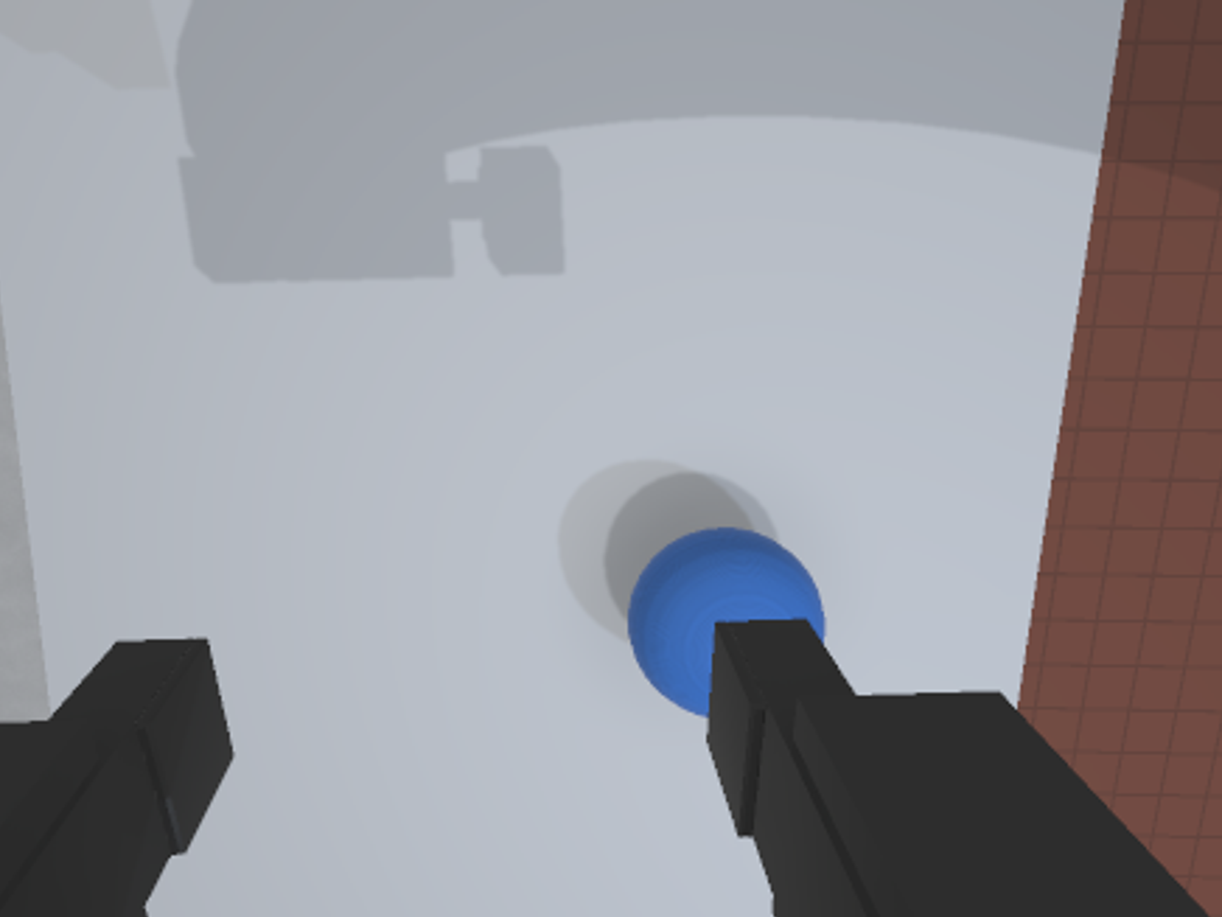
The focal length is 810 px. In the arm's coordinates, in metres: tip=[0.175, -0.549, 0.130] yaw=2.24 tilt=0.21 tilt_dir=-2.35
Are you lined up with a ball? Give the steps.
Ball: pixel (707, 595)
Going straight down, the gripper lands at: (519, 480)
Offset right in the image ≈ 0.060 m
Offset up in the image ≈ -0.030 m
Image right, in the arm's axes = (cos(yaw), sin(yaw)) = (cos(2.24), sin(2.24)) = (-0.620, 0.784)
Image up, in the arm's axes = (-sin(yaw), cos(yaw)) = (-0.784, -0.620)
Move = offset right × image right + offset up × image up = 0.060 × (-0.620, 0.784) + (-0.030) × (-0.784, -0.620) = (-0.014, 0.066) m
Target = tip + move = (0.175, -0.549) + (-0.014, 0.066) = (0.161, -0.483) m
Length of the move = √((-0.014)² + 0.066²) = 0.067 m
Lined up (within 0.02 m)? 0.067 ≥ 0.02, so no
